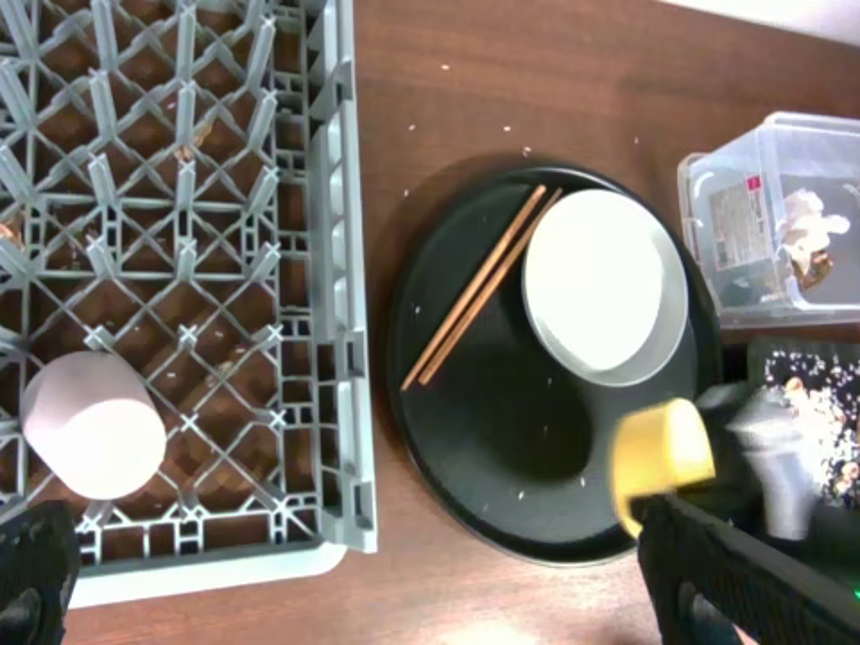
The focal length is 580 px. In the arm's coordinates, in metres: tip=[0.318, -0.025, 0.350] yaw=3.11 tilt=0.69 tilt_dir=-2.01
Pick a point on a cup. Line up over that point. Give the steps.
Cup: pixel (94, 423)
Going straight down, the gripper lands at: (211, 445)
Gap right in the picture ≈ -0.069 m
Gap up in the picture ≈ 0.015 m
Picture right, in the arm's axes = (cos(yaw), sin(yaw)) = (cos(3.11), sin(3.11)) = (-1.000, 0.032)
Picture up, in the arm's axes = (-sin(yaw), cos(yaw)) = (-0.032, -1.000)
Move = gap right * picture right + gap up * picture up = -0.069 * (-1.000, 0.032) + 0.015 * (-0.032, -1.000) = (0.069, -0.017) m
Goal = tip + move = (0.318, -0.025) + (0.069, -0.017) = (0.387, -0.042) m
Length of the move = sqrt(0.069^2 + (-0.017)^2) = 0.071 m
Already lined up (within 0.02 m)? 0.071 >= 0.02, so no
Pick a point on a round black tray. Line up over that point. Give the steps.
Round black tray: pixel (507, 421)
Going straight down, the gripper lands at: (211, 445)
Gap right in the picture ≈ 0.255 m
Gap up in the picture ≈ 0.019 m
Picture right, in the arm's axes = (cos(yaw), sin(yaw)) = (cos(3.11), sin(3.11)) = (-1.000, 0.032)
Picture up, in the arm's axes = (-sin(yaw), cos(yaw)) = (-0.032, -1.000)
Move = gap right * picture right + gap up * picture up = 0.255 * (-1.000, 0.032) + 0.019 * (-0.032, -1.000) = (-0.256, -0.011) m
Goal = tip + move = (0.318, -0.025) + (-0.256, -0.011) = (0.062, -0.036) m
Length of the move = sqrt((-0.256)^2 + (-0.011)^2) = 0.256 m
Already lined up (within 0.02 m)? 0.256 >= 0.02, so no
